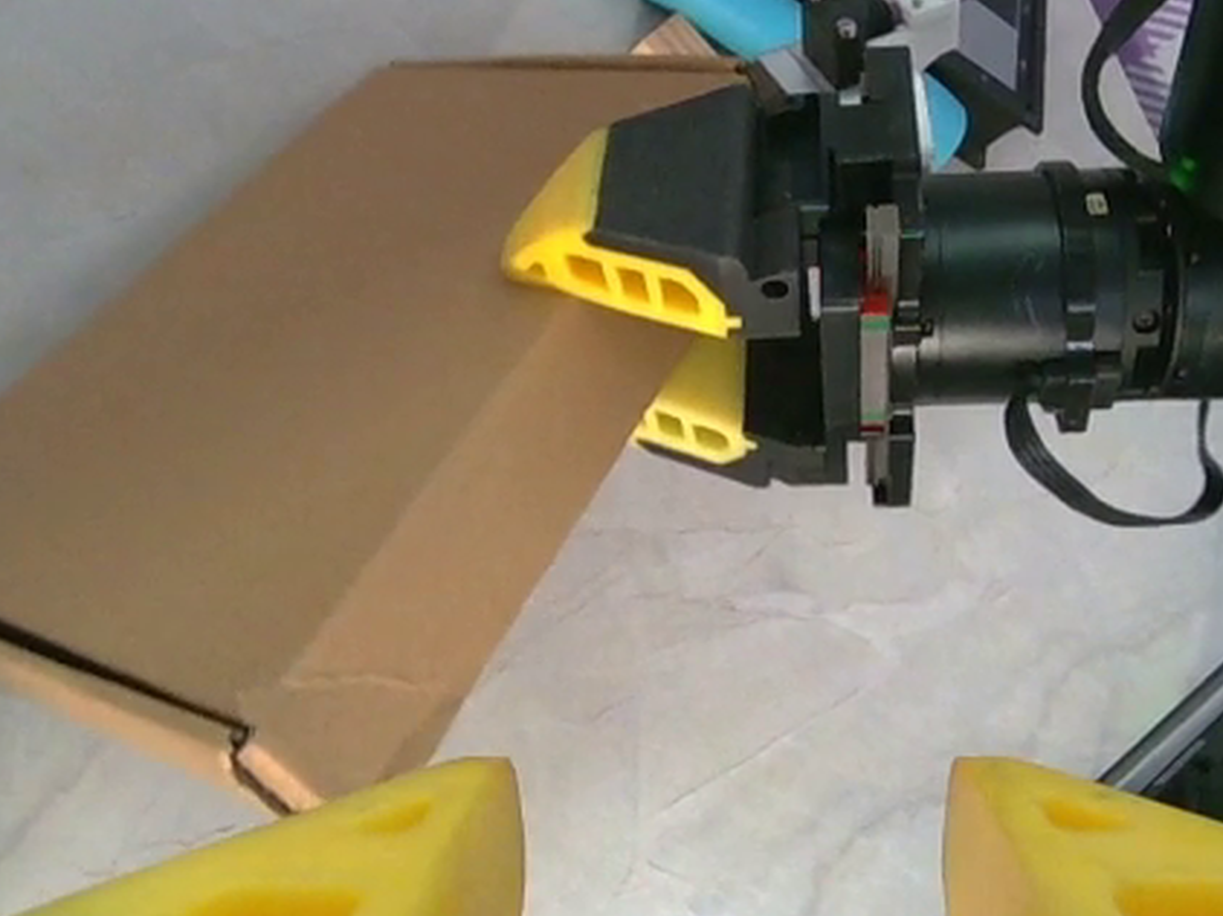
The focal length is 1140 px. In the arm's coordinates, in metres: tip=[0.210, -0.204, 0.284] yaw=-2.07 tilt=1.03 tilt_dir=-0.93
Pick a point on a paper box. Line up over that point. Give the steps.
Paper box: at (279, 444)
Going straight down, the gripper lands at: (136, 886)
Offset right in the image: about -0.005 m, after correcting for the viewing angle (in raw pixels, the point is right of the landing spot)
Offset up in the image: about 0.087 m
Image right, in the arm's axes = (cos(yaw), sin(yaw)) = (cos(-2.07), sin(-2.07)) = (-0.479, -0.878)
Image up, in the arm's axes = (-sin(yaw), cos(yaw)) = (0.878, -0.479)
Move = offset right * image right + offset up * image up = -0.005 * (-0.479, -0.878) + 0.087 * (0.878, -0.479) = (0.079, -0.037) m
Target = tip + move = (0.210, -0.204) + (0.079, -0.037) = (0.289, -0.241) m
Length of the move = sqrt(0.079^2 + (-0.037)^2) = 0.087 m
Lined up to begin with (within 0.02 m)? 0.087 >= 0.02, so no
